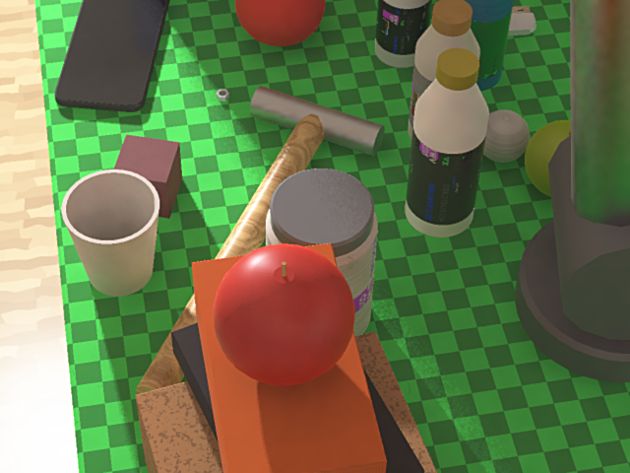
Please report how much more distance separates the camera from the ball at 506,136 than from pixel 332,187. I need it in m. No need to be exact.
by 0.16 meters
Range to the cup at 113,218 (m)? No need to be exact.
1.08 meters from the camera.
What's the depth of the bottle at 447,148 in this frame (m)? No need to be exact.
1.04 meters, roughly.
